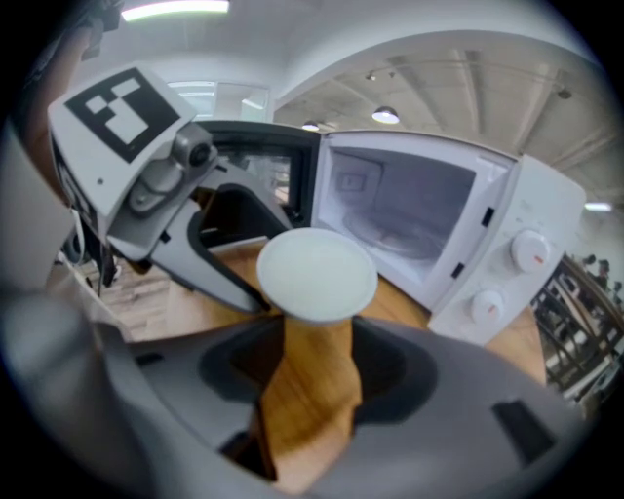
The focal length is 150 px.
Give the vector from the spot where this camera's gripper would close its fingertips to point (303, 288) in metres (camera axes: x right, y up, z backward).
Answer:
(-0.002, 0.019, -0.005)

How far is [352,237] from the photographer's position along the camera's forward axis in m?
0.31

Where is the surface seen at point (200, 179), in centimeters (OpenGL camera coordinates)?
(-9.1, 5.2, -9.3)

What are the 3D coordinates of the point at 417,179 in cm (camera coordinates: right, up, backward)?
(31.9, 20.4, -38.2)

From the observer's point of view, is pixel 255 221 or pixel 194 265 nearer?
pixel 194 265

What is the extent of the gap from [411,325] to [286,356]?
7.50 inches

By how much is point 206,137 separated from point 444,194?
51.8cm

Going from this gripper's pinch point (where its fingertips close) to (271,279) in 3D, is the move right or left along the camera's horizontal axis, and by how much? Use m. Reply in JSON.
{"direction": "left", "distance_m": 0.028}

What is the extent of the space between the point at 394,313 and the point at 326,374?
14.3cm

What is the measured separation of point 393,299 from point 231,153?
0.39 metres

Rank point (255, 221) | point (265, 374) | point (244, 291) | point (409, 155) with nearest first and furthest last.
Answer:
point (265, 374) → point (244, 291) → point (255, 221) → point (409, 155)

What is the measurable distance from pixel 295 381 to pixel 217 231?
30.2cm

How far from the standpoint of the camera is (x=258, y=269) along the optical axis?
0.11 metres

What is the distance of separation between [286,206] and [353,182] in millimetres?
231

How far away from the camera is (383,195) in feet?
1.58

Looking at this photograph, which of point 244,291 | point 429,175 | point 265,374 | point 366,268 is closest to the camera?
point 265,374

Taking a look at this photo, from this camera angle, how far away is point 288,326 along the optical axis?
7.07 inches

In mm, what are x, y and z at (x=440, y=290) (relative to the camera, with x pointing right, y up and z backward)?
(186, -68, -175)

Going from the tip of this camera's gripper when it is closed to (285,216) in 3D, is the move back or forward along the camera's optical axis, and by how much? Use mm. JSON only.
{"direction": "forward", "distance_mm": 53}

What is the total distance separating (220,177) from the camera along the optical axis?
0.11 m

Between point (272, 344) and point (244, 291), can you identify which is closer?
point (272, 344)

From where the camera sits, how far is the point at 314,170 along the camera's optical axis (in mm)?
320

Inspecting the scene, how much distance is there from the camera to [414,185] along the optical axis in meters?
0.39

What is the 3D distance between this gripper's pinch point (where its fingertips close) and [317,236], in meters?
0.07

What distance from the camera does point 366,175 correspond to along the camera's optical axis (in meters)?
0.45

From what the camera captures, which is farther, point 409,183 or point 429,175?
point 409,183

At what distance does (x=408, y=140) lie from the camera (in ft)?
0.54
